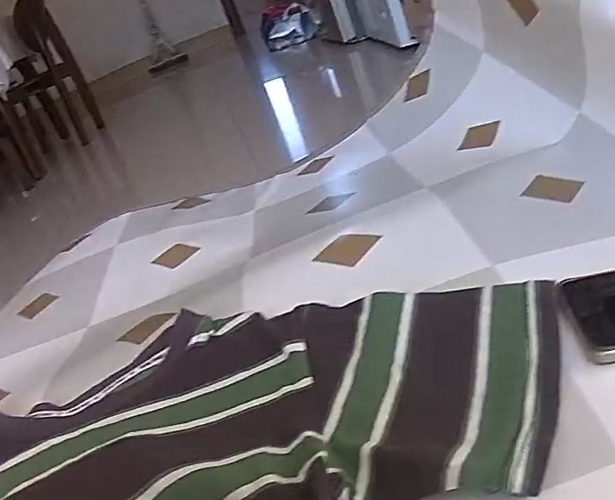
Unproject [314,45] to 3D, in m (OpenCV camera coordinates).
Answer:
(0.031, -1.067, 3.347)

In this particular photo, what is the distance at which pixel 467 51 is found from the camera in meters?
0.768

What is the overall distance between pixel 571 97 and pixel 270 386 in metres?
0.411

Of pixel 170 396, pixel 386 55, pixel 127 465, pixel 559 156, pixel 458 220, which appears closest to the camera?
pixel 127 465

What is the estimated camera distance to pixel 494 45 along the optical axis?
707 millimetres

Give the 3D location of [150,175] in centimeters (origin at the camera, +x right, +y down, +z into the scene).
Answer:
(-52.1, -26.5, 220.2)

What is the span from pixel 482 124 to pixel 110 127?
2.860 meters

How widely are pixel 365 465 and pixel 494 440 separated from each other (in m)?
0.064

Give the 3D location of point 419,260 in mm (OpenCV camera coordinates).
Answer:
(79, 6, 469)

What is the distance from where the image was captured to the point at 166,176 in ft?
7.066

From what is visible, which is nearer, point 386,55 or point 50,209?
point 50,209

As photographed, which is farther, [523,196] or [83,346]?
[83,346]

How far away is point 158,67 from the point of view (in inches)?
178.80

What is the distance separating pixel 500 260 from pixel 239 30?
15.092ft

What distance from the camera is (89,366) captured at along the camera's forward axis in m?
0.504

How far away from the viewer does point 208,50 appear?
4591mm

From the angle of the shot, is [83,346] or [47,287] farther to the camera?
[47,287]

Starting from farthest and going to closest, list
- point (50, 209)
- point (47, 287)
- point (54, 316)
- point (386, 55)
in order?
1. point (386, 55)
2. point (50, 209)
3. point (47, 287)
4. point (54, 316)

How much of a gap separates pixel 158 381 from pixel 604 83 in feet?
1.456

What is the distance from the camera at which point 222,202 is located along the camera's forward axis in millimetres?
868

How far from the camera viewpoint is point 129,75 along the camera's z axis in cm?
457.6

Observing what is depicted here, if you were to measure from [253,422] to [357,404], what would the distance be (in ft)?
0.203

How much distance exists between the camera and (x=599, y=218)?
457 millimetres
